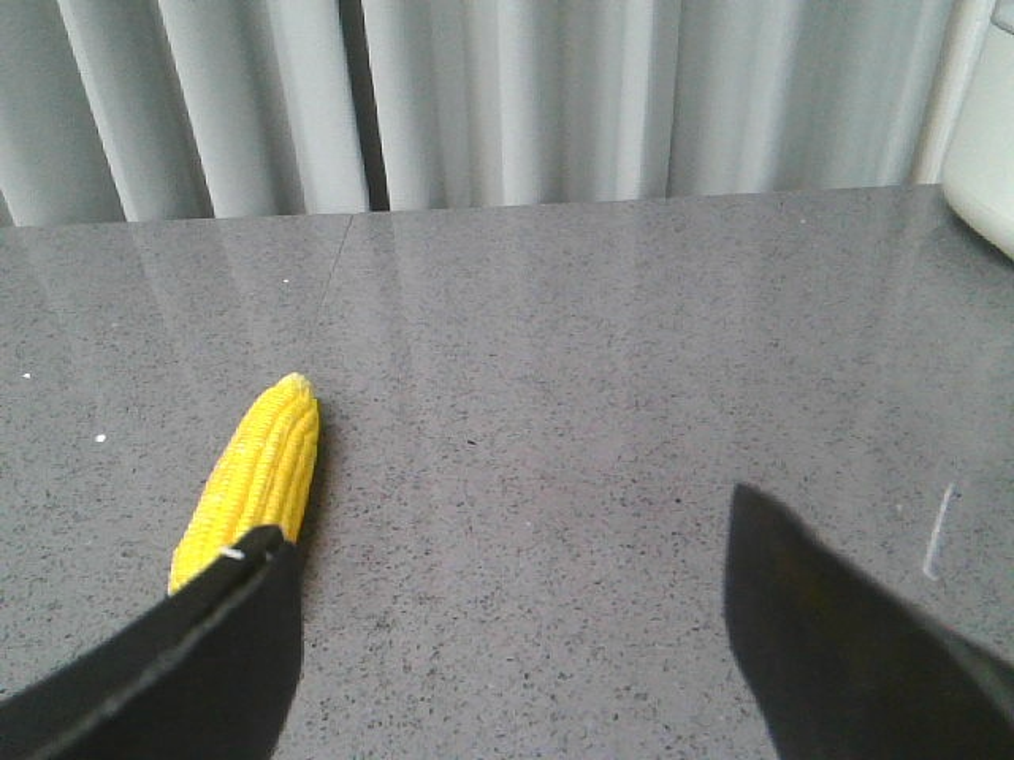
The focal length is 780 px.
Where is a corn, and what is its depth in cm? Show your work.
Position in the image: (259, 483)
Edge pixels: (213, 473), (301, 515)
Size in the image = √((301 − 213)² + (515 − 473)²) = 98 px
True size ≈ 4.8 cm
Depth = focal length × true size / size in the image = 780 × 4.8 / 98 = 38.2 cm
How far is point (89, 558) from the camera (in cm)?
40.3
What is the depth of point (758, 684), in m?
0.107
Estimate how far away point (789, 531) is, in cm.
10.3
